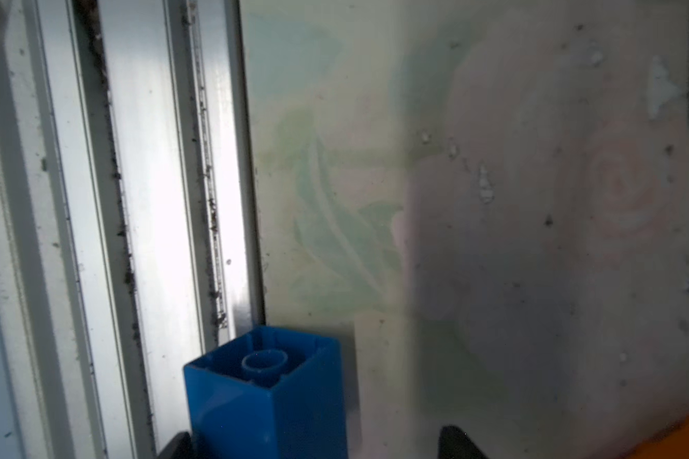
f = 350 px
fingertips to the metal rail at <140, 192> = left by 0.06 m, up by 0.05 m and forward by 0.05 m
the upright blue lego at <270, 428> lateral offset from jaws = left by 0.01 m
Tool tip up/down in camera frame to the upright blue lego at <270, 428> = up
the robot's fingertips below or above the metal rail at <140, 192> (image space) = below
